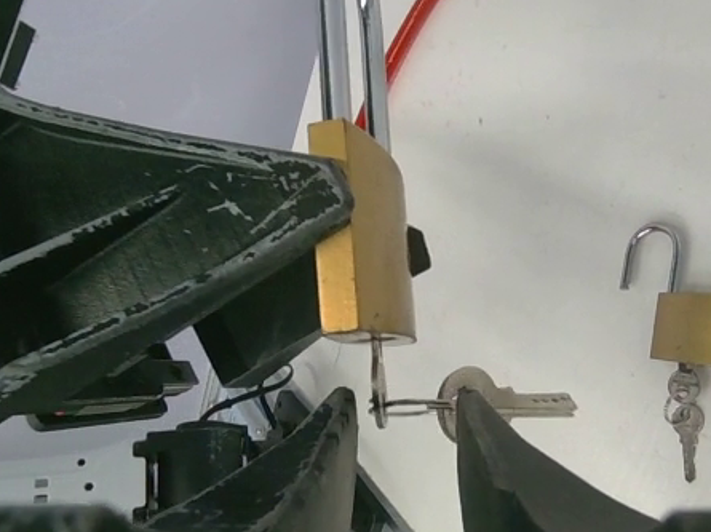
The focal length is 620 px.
the padlock at pixel <695, 331> z distance from camera ... 266 millimetres
fingertip-to-small silver key at pixel <689, 419> lateral offset ... 125 millimetres right
axial distance tip to the small silver key at pixel <689, 419> ... 63 millimetres
the padlock at pixel <695, 331> lateral offset relative to the gripper ... 123 millimetres right
